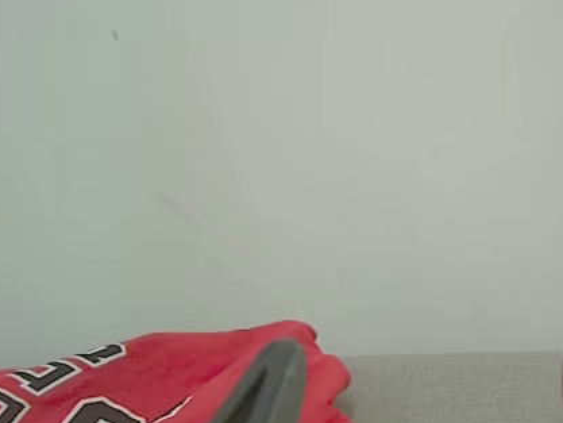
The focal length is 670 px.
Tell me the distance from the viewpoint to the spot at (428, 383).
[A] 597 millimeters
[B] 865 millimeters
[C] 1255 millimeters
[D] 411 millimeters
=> D
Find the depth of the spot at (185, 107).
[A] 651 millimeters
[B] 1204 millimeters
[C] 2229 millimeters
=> A
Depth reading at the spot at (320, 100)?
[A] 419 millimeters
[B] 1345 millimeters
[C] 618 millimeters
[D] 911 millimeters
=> C
